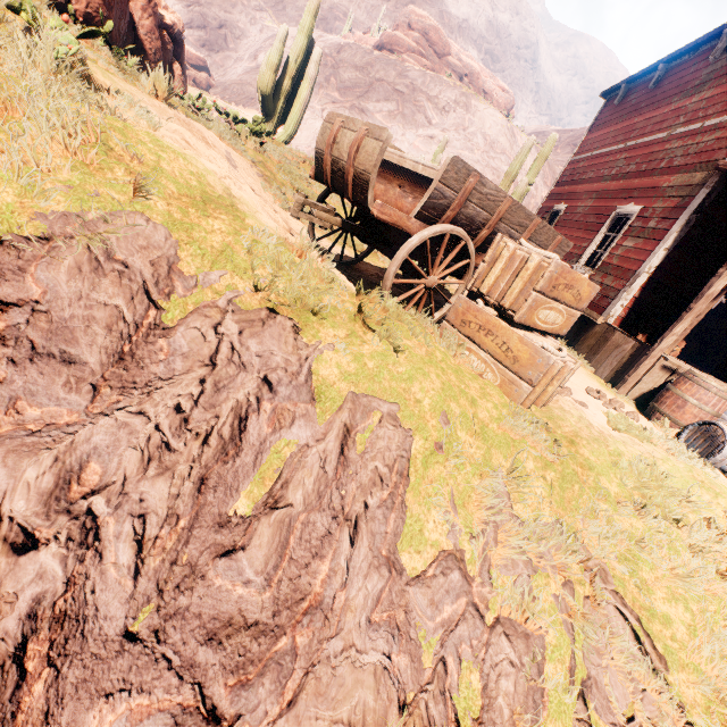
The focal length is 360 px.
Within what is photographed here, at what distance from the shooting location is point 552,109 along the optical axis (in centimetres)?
7594

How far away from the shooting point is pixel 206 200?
7.77 ft

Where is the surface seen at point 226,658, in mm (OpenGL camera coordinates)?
(-530, -1140, -1406)

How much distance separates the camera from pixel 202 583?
144 centimetres

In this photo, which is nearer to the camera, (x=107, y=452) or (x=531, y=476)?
(x=107, y=452)

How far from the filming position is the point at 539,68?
76312 mm

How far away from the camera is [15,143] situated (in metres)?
1.64

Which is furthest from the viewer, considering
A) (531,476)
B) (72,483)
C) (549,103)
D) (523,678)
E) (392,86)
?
(549,103)

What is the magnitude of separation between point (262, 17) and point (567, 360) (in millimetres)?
68746

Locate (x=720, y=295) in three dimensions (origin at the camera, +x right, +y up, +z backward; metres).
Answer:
(5.73, 1.08, -5.83)

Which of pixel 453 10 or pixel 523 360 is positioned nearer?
pixel 523 360

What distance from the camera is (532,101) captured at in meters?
71.7

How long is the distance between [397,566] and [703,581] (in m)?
2.24

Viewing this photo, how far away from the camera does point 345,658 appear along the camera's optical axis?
1.55 m

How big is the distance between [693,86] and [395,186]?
932cm

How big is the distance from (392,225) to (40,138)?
8.02 feet

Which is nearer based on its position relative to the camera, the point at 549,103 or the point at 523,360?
the point at 523,360

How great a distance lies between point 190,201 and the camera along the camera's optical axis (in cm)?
223

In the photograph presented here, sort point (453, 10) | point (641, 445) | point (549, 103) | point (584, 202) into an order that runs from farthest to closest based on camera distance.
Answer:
point (549, 103), point (453, 10), point (584, 202), point (641, 445)

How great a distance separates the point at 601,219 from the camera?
30.4 feet

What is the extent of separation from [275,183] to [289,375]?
5.61m

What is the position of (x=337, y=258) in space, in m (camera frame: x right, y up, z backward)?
(-0.38, 1.57, -5.43)

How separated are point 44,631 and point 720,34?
539 inches
